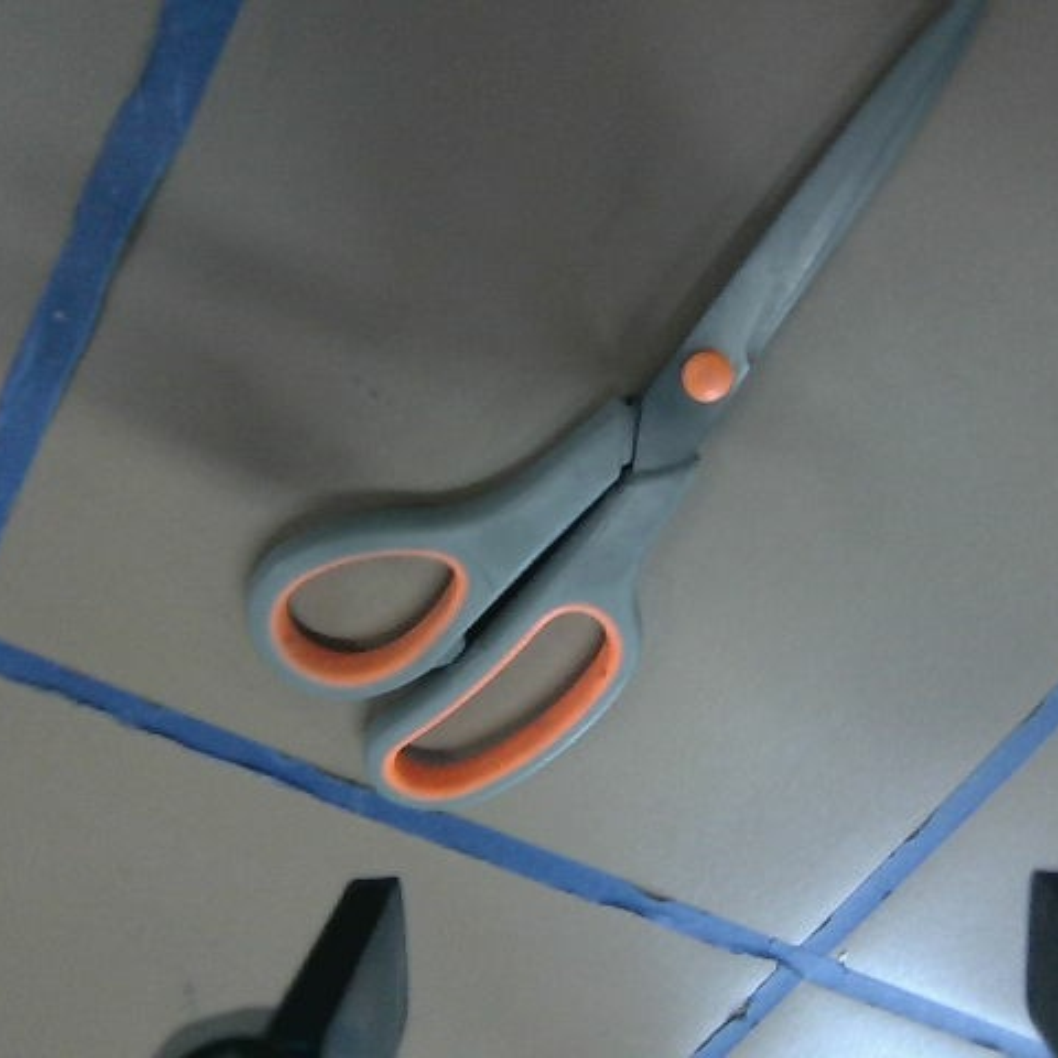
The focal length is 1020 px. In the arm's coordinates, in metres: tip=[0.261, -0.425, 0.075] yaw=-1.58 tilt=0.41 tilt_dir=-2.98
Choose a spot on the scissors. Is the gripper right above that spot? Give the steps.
Scissors: at (543, 549)
Going straight down, the gripper lands at: (657, 611)
Gap right in the image ≈ -0.024 m
Gap up in the image ≈ 0.023 m
Image right, in the arm's axes = (cos(yaw), sin(yaw)) = (cos(-1.58), sin(-1.58)) = (-0.009, -1.000)
Image up, in the arm's axes = (-sin(yaw), cos(yaw)) = (1.000, -0.009)
Move = gap right · image right + gap up · image up = -0.024 · (-0.009, -1.000) + 0.023 · (1.000, -0.009) = (0.023, 0.024) m
Target = tip + move = (0.261, -0.425) + (0.023, 0.024) = (0.284, -0.401) m
Distance to move = √(0.023² + 0.024²) = 0.033 m
Lined up (within 0.02 m)? 0.033 ≥ 0.02, so no
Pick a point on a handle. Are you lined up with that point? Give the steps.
Handle: at (587, 578)
Going straight down, the gripper lands at: (657, 611)
Gap right in the image ≈ -0.015 m
Gap up in the image ≈ 0.016 m
Image right, in the arm's axes = (cos(yaw), sin(yaw)) = (cos(-1.58), sin(-1.58)) = (-0.009, -1.000)
Image up, in the arm's axes = (-sin(yaw), cos(yaw)) = (1.000, -0.009)
Move = gap right · image right + gap up · image up = -0.015 · (-0.009, -1.000) + 0.016 · (1.000, -0.009) = (0.016, 0.015) m
Target = tip + move = (0.261, -0.425) + (0.016, 0.015) = (0.277, -0.410) m
Distance to move = √(0.016² + 0.015²) = 0.022 m
Lined up (within 0.02 m)? 0.022 ≥ 0.02, so no
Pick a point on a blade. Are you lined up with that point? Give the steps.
Blade: at (803, 236)
Going straight down, the gripper lands at: (657, 611)
Gap right in the image ≈ 0.027 m
Gap up in the image ≈ 0.084 m
Image right, in the arm's axes = (cos(yaw), sin(yaw)) = (cos(-1.58), sin(-1.58)) = (-0.009, -1.000)
Image up, in the arm's axes = (-sin(yaw), cos(yaw)) = (1.000, -0.009)
Move = gap right · image right + gap up · image up = 0.027 · (-0.009, -1.000) + 0.084 · (1.000, -0.009) = (0.084, -0.028) m
Target = tip + move = (0.261, -0.425) + (0.084, -0.028) = (0.345, -0.453) m
Distance to move = √(0.084² + (-0.028)²) = 0.089 m
Lined up (within 0.02 m)? 0.089 ≥ 0.02, so no
